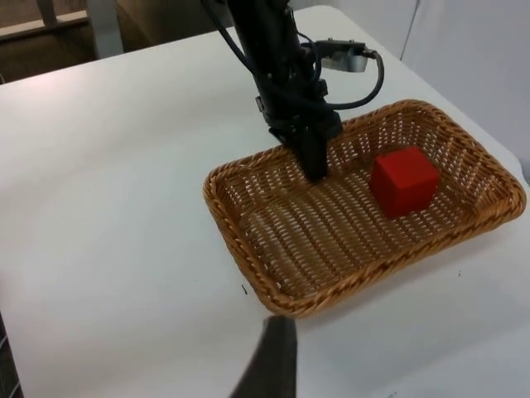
In this image, is the red block @ 403,182 narrower than 5 inches?
Yep

What's the distance from my viewpoint to the basket @ 308,244? (in inches)
About 23.6 inches.

In the actual world, the basket @ 308,244 is how far from the red block @ 403,182? (in inches)
Estimated: 5.2 inches.

From where this photo was taken, how far away is the red block @ 403,182? (in inches)
23.0 inches.

